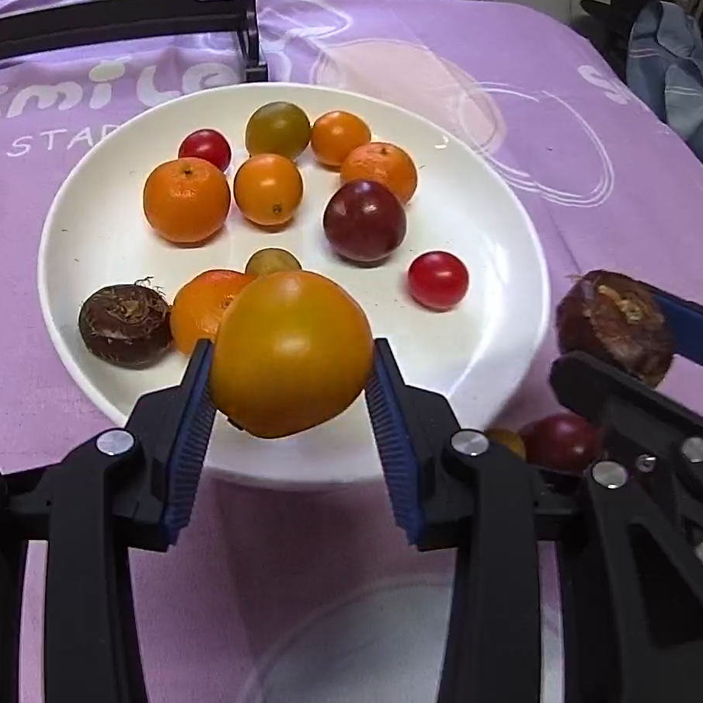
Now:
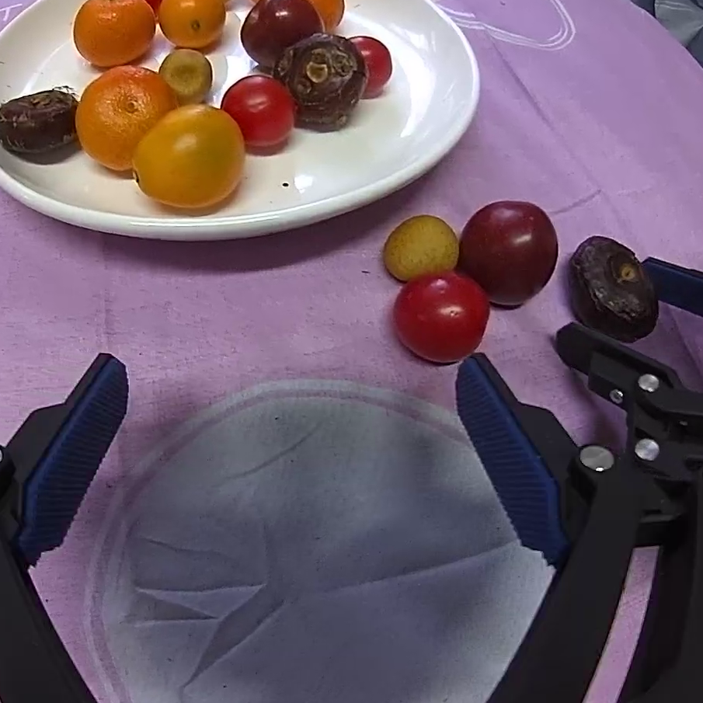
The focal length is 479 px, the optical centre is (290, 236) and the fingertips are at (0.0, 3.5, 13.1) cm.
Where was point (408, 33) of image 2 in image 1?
[473, 209]
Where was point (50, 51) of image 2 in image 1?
[114, 213]
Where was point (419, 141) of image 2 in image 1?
[495, 365]
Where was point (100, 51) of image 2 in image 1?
[175, 229]
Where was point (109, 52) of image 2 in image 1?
[184, 230]
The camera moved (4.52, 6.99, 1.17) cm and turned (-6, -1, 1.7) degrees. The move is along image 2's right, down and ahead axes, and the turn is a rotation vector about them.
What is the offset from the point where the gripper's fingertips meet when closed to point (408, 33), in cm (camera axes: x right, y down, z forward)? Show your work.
Same point in image 1: (473, 209)
Lens distortion: too large to triangulate
Depth by eye ≈ 25.7 cm
Right of the camera ≈ 6.9 cm
Down from the camera ≈ -11.9 cm
Offset = (right, down, depth) - fingertips = (6.9, -11.9, 25.7) - (0.0, 3.5, 13.1) = (6.9, -15.4, 12.6) cm
Between the fingers? no
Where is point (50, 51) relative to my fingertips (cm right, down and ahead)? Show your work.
Same point in image 1: (114, 213)
Lens distortion: too large to triangulate
Depth by eye ≈ 23.9 cm
Right of the camera ≈ -14.0 cm
Down from the camera ≈ -10.8 cm
Offset = (right, down, depth) - fingertips = (-14.0, -10.8, 23.9) - (0.0, 3.5, 13.1) = (-14.0, -14.3, 10.8) cm
Between the fingers? no
